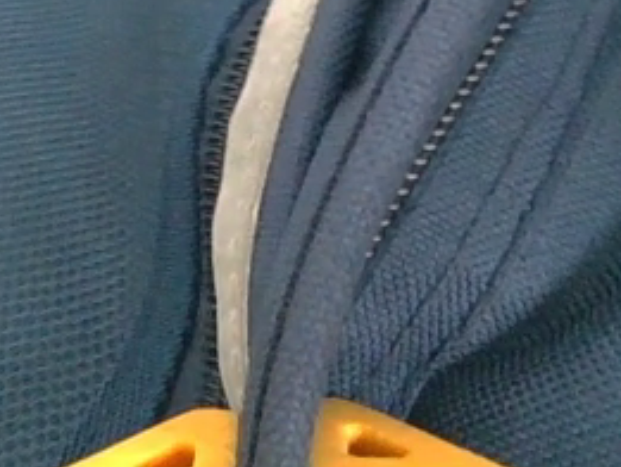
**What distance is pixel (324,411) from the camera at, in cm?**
9.0 cm

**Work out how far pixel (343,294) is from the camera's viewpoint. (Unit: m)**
0.080 m

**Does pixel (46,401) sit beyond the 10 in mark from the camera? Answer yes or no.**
no

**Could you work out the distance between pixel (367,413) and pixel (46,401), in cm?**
4.9 cm

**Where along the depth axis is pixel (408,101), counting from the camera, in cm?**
8.6 cm

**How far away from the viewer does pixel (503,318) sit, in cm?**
10.6 cm

